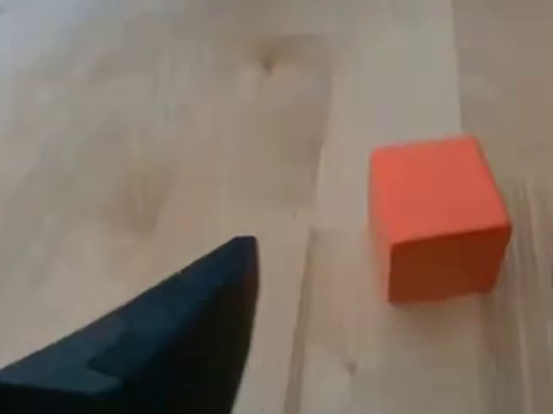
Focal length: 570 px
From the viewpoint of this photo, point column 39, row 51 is 23.9 centimetres away.
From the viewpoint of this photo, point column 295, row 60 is 21.9 centimetres away.
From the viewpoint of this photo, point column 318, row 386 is 13.9 centimetres away.
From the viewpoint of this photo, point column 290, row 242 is 16.6 centimetres away.
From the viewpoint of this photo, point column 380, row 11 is 23.5 centimetres away.
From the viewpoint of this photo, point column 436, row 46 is 21.6 centimetres away.
